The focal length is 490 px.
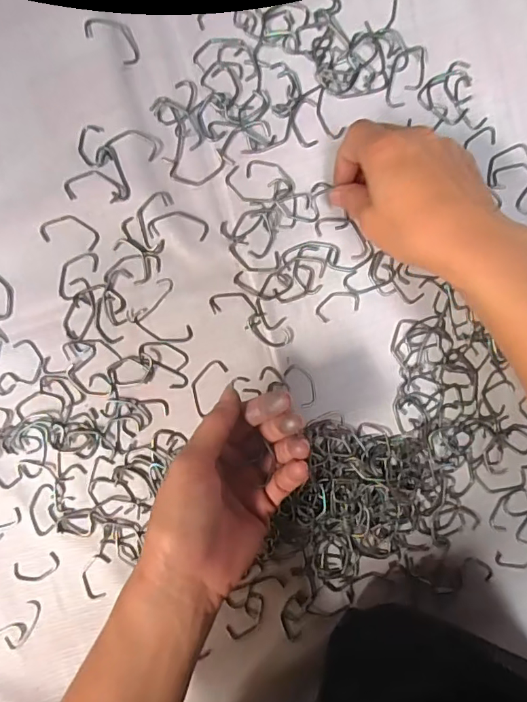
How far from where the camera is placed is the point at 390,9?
0.344 metres

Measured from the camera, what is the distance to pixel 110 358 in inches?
13.83

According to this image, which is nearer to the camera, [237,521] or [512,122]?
[237,521]

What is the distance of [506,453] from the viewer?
1.198ft

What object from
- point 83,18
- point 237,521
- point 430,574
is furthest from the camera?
point 430,574

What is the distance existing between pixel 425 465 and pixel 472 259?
17.5 centimetres

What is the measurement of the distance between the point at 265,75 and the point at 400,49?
0.097 m

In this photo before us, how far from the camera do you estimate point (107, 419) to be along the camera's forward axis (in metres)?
0.355

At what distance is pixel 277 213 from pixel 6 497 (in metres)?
0.282

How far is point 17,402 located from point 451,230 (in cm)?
30.7

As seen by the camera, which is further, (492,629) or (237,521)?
(492,629)

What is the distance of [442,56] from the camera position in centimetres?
34.7

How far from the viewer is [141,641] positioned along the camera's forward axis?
24.5cm

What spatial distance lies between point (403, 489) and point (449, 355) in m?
0.105

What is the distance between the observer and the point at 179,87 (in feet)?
1.116

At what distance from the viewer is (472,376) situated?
0.363m

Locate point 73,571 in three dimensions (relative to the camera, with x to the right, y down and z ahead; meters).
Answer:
(-0.139, 0.162, 0.359)

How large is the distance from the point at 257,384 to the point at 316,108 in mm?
201

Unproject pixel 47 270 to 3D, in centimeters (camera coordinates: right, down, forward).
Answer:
(-15.1, -5.6, 34.3)

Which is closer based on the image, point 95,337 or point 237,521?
point 237,521

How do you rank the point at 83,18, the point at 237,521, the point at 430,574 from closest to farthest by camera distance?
the point at 237,521 → the point at 83,18 → the point at 430,574

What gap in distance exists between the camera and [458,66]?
13.71 inches

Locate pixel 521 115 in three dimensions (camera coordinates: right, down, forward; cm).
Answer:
(18.6, -17.0, 35.3)
